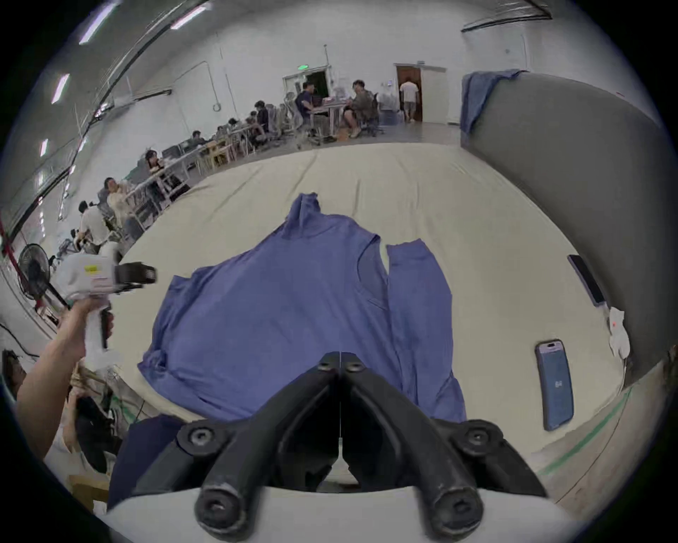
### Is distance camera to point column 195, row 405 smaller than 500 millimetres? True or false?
true

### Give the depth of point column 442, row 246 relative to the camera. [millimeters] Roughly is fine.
395 millimetres

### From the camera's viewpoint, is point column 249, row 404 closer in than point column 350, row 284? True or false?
true

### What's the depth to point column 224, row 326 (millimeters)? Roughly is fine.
337 millimetres

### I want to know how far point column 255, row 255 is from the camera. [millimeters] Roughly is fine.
460 millimetres

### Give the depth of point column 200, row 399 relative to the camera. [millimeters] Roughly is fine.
239 millimetres

